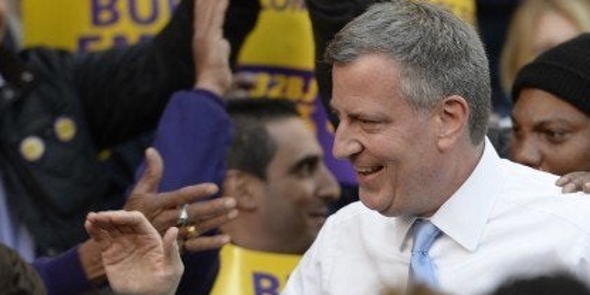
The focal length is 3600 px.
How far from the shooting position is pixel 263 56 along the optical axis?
13563mm

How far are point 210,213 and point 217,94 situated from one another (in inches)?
50.8

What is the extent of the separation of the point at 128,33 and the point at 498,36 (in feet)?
15.2

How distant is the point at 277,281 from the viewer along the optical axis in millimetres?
12866

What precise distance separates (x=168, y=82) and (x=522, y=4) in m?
3.02

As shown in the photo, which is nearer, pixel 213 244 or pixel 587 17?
pixel 213 244

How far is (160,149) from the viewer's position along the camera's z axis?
11.9 m

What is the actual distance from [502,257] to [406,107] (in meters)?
0.48

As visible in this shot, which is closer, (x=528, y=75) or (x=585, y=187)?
(x=585, y=187)

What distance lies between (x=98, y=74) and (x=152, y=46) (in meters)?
0.29

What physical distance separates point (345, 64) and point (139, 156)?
4.37 metres

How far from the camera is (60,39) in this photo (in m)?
14.4

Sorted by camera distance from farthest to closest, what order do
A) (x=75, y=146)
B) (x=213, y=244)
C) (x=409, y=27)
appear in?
(x=75, y=146), (x=213, y=244), (x=409, y=27)

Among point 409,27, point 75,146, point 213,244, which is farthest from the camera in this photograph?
point 75,146

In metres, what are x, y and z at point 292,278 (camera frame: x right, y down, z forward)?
(-0.01, 0.36, 9.82)

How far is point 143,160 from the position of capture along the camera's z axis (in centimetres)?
1248

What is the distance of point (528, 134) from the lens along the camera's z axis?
11.1 m

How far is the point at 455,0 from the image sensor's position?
13.5 meters

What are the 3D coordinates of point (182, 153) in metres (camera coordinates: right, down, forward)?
(-0.37, 0.02, 11.79)

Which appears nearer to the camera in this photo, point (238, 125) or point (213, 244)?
point (213, 244)

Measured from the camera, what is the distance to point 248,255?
515 inches

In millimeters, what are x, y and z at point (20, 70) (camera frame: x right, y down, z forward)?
(-1007, -284, 13208)

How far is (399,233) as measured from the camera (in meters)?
9.41
